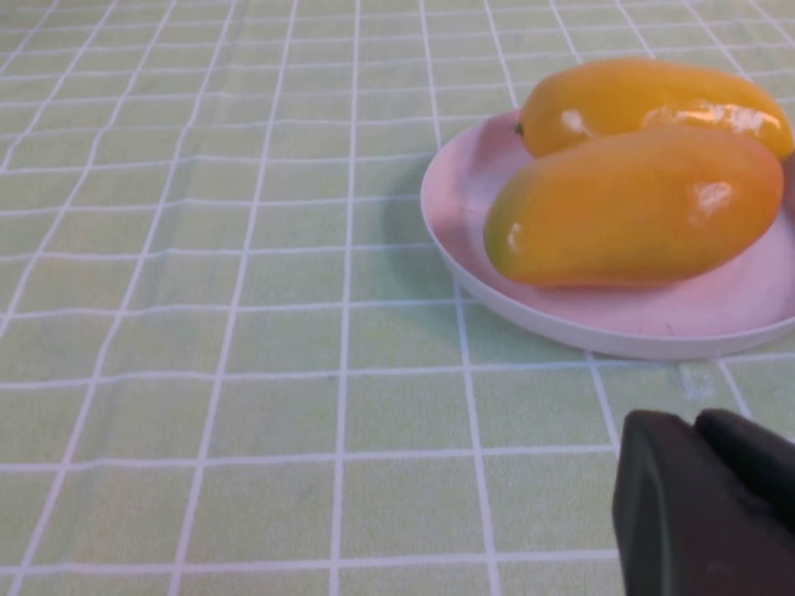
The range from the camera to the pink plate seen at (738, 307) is 302 millimetres.
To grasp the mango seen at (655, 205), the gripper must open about 61 millimetres.
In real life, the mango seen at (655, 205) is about 114 millimetres long.
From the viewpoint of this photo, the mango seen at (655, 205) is 273 millimetres away.
